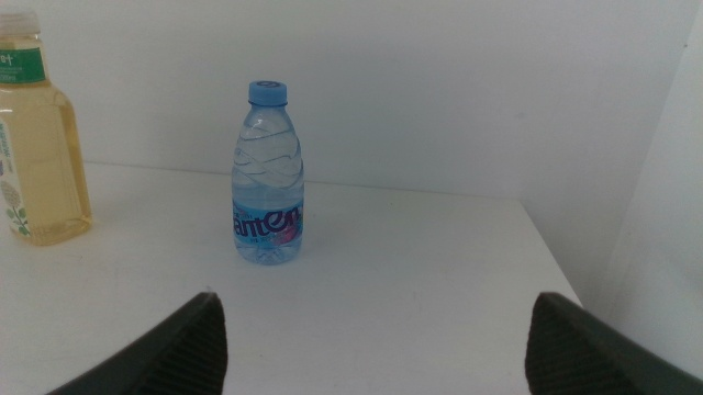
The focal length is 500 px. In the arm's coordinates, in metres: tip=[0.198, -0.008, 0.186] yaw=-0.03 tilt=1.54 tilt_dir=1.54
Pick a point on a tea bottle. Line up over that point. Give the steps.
Tea bottle: pixel (32, 138)
Going straight down, the gripper lands: below the image
Gap right in the image ≈ -0.275 m
Gap up in the image ≈ 0.308 m
Image right, in the arm's axes = (cos(yaw), sin(yaw)) = (cos(-0.03), sin(-0.03)) = (1.000, -0.030)
Image up, in the arm's axes = (-sin(yaw), cos(yaw)) = (0.030, 1.000)
Move = gap right × image right + gap up × image up = -0.275 × (1.000, -0.030) + 0.308 × (0.030, 1.000) = (-0.266, 0.316) m
Target = tip + move = (0.198, -0.008) + (-0.266, 0.316) = (-0.068, 0.308) m
Distance to move = √((-0.266)² + 0.316²) = 0.413 m
Lined up before the move (within 0.02 m)? 0.413 ≥ 0.02, so no
